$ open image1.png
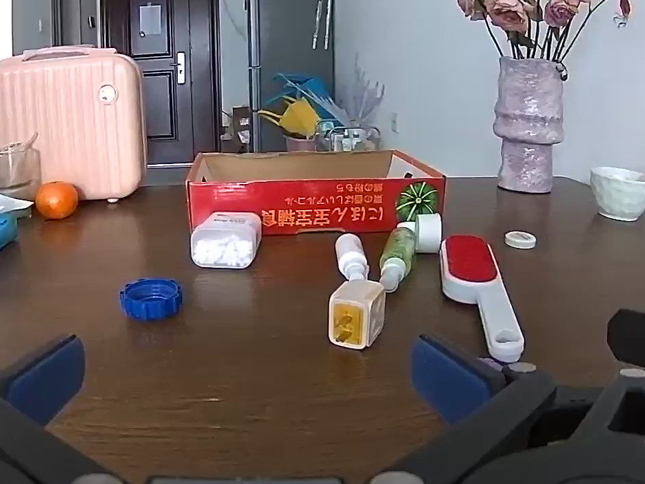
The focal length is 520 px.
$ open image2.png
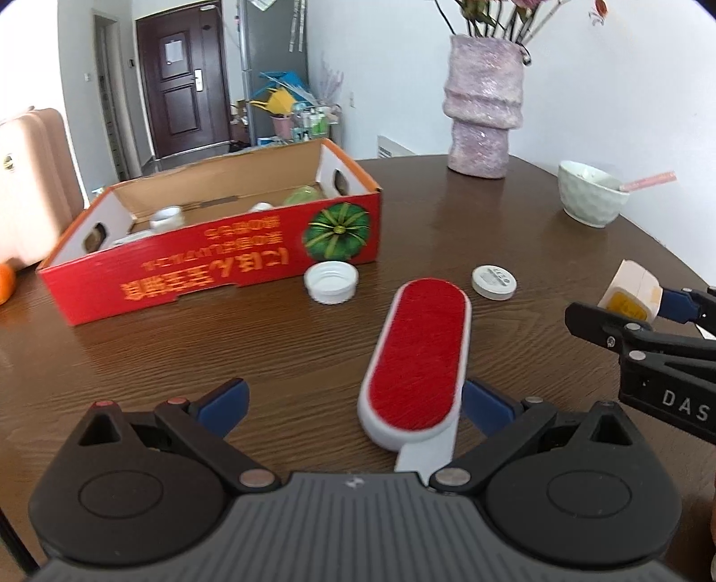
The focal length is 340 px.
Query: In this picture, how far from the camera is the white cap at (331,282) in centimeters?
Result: About 26 cm from the camera.
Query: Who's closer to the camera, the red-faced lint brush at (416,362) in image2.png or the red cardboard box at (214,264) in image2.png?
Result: It looks like the red-faced lint brush is nearer.
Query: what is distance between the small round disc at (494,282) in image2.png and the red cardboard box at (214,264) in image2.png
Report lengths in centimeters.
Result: The distance is about 24 cm.
